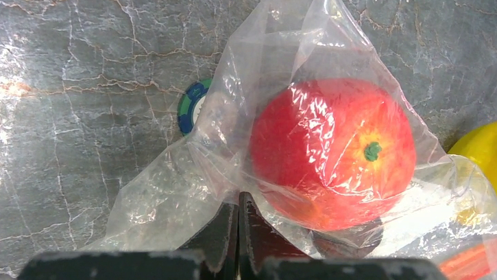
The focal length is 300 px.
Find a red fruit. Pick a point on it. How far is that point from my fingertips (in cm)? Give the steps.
Where the fingertips would meet: pixel (239, 200), depth ≈ 14.9 cm
Red fruit: pixel (332, 141), depth ≈ 13.2 cm
Ahead = object depth − fingertip depth = 13.2 − 14.9 = -1.7 cm
Right of the fingertips ≈ 4.2 cm
Down from the fingertips ≈ -2.8 cm
Distance = √(ahead² + right² + down²) = √((-1.7)² + 4.2² + (-2.8)²) = 5.3 cm
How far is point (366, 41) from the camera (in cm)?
19.5
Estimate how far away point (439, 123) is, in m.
0.265
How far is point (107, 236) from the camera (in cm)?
15.5
